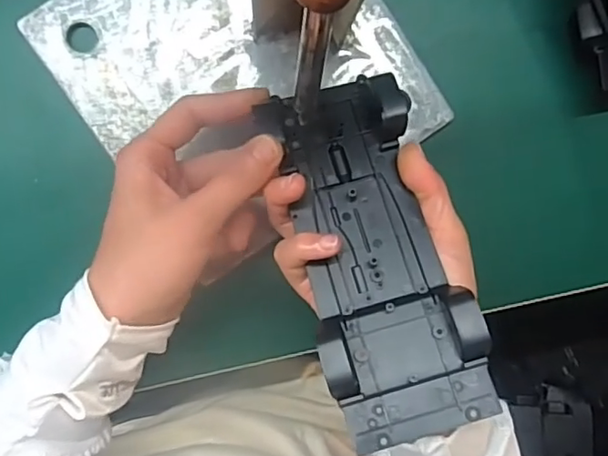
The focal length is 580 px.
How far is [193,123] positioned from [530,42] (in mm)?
229

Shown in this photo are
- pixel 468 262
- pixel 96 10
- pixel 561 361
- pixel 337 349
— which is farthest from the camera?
pixel 561 361

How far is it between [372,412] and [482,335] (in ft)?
0.209

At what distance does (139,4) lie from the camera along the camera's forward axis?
14.24 inches

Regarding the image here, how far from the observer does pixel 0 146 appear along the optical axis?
36.7 centimetres

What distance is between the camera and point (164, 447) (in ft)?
1.424

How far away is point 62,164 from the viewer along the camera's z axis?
1.207 ft

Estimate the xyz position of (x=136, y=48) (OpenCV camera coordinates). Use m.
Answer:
(-0.103, -0.110, 0.363)

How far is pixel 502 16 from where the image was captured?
1.270ft

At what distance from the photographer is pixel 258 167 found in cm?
29.6

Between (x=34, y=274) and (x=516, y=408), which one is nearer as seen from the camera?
(x=34, y=274)

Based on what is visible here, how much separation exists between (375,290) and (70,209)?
20.4 centimetres

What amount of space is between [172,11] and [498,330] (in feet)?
2.139

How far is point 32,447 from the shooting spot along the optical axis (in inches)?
11.97

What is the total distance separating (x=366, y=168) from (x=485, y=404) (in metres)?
0.135

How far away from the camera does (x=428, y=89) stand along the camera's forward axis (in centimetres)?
37.4

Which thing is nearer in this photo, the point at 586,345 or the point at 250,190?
the point at 250,190

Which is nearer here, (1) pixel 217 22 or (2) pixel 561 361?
(1) pixel 217 22

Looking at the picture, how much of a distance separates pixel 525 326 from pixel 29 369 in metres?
0.698

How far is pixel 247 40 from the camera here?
36.5 centimetres

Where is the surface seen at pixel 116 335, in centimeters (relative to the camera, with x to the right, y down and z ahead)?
(-9.1, 5.2, 28.3)

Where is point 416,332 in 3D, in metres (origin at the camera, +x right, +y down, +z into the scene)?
(0.055, 0.052, 0.284)

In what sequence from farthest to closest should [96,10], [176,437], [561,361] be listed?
[561,361] > [176,437] > [96,10]
